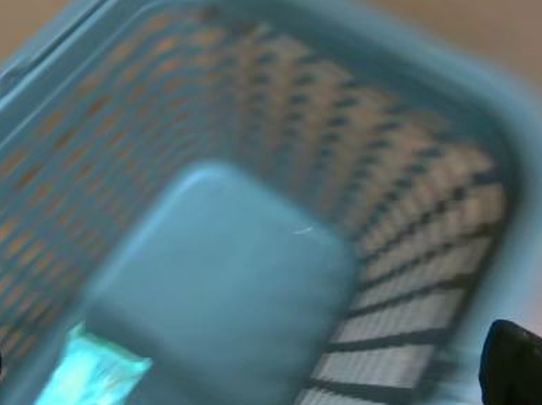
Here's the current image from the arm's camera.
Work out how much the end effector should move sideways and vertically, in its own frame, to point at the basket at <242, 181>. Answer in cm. right: 0.9, then down: 14.1
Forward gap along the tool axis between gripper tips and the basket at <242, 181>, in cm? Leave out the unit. 37.3
